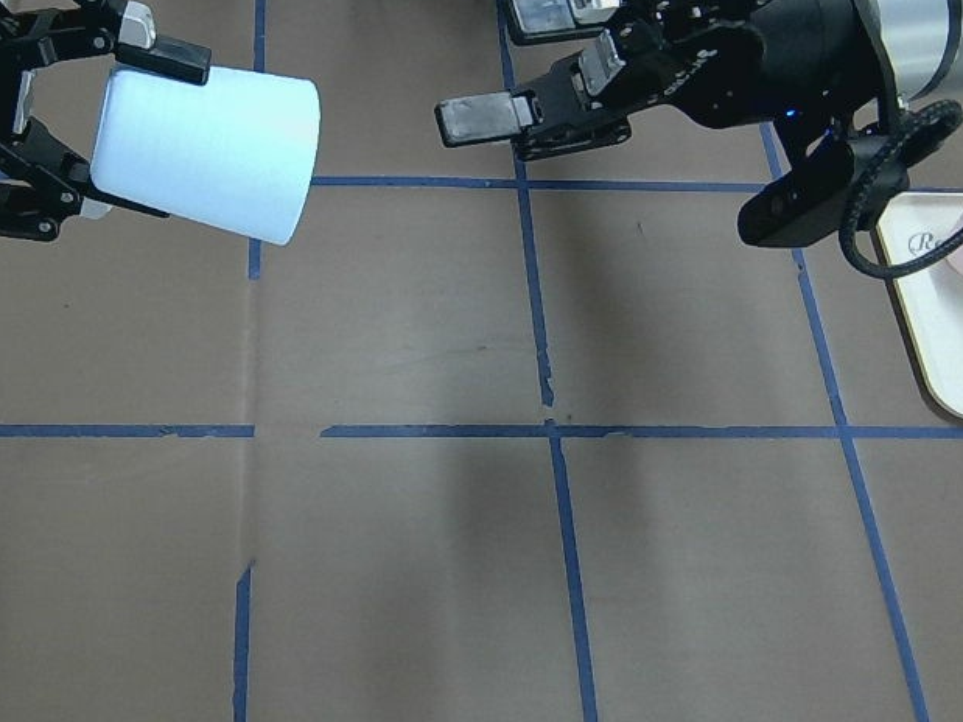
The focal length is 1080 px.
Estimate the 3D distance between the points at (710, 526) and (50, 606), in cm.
49.6
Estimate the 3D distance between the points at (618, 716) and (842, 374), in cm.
34.8
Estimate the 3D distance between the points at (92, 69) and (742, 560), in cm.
63.1
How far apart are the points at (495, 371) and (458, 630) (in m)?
0.209
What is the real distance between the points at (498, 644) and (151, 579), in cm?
25.6
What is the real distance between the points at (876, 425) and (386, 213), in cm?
43.7
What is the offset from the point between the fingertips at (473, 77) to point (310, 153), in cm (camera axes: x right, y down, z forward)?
-6.9, 3.4, -1.8
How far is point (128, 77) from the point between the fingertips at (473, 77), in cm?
14.4
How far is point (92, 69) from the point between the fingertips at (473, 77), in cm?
15.9
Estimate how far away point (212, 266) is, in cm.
92.5
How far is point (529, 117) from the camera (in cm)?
51.2
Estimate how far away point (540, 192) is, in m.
0.983
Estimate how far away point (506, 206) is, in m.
0.969
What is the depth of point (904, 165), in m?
0.430
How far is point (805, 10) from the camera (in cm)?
46.1
